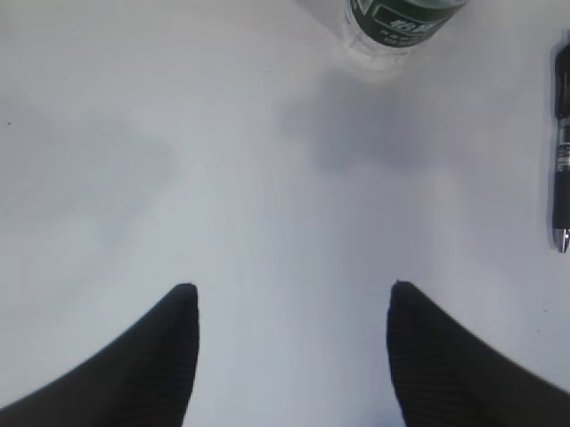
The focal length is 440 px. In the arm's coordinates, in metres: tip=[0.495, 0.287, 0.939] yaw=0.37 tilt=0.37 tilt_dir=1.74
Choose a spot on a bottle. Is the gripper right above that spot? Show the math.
Bottle: at (392, 27)
Where the gripper would land: (271, 249)
Offset right in the image ≈ 0.059 m
Offset up in the image ≈ 0.119 m
Image right, in the arm's axes = (cos(yaw), sin(yaw)) = (cos(0.37), sin(0.37)) = (0.932, 0.362)
Image up, in the arm's axes = (-sin(yaw), cos(yaw)) = (-0.362, 0.932)
Move = offset right × image right + offset up × image up = 0.059 × (0.932, 0.362) + 0.119 × (-0.362, 0.932) = (0.012, 0.132) m
New position = tip + move = (0.495, 0.287) + (0.012, 0.132) = (0.507, 0.419) m
Length of the move = √(0.012² + 0.132²) = 0.133 m
Lined up (within 0.02 m)? 0.133 ≥ 0.02, so no
